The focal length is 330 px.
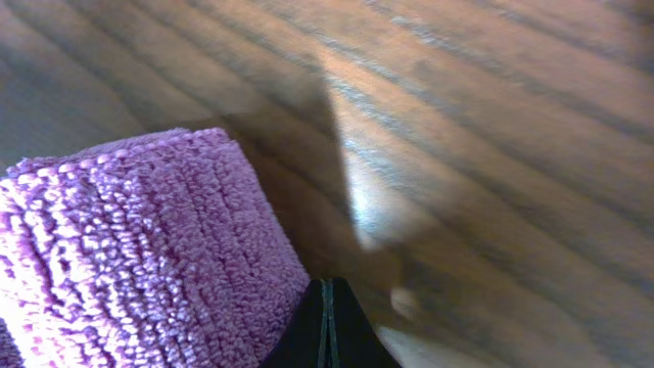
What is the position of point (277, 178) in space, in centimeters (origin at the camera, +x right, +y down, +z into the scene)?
(-1.4, -0.1, 9.9)

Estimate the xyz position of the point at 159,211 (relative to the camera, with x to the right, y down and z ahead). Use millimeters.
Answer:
(-37, 6, 74)

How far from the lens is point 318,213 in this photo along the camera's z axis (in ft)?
0.315

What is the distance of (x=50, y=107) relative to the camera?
0.407 ft

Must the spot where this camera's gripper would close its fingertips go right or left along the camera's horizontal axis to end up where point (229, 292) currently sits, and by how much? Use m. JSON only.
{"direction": "left", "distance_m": 0.023}

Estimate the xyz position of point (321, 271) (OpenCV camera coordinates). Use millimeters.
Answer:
(-1, 26, 98)

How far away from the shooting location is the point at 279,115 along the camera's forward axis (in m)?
0.096

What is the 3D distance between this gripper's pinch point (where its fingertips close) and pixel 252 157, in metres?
0.048

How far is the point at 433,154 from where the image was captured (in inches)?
3.32

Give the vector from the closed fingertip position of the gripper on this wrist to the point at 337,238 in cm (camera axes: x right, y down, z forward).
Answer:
(0.4, -1.9, 0.0)

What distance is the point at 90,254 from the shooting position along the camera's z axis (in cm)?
6.7

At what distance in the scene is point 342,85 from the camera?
89 millimetres

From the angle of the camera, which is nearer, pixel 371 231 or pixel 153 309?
pixel 153 309

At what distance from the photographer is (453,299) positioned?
0.287 feet

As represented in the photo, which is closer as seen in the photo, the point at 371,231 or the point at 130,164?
the point at 130,164

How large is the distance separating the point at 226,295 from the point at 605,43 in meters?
0.102

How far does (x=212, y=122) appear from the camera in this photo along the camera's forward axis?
0.338 ft

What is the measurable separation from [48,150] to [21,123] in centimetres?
1.7

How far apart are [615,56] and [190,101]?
0.361 ft

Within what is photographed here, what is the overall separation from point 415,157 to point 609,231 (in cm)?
4.6

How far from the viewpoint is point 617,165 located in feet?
0.238

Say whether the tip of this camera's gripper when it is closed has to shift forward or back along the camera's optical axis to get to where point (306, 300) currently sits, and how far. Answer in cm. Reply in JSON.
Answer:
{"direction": "back", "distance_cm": 1.8}

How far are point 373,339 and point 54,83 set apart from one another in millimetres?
141

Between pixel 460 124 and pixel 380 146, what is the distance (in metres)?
0.020

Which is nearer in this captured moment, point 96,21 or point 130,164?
point 130,164
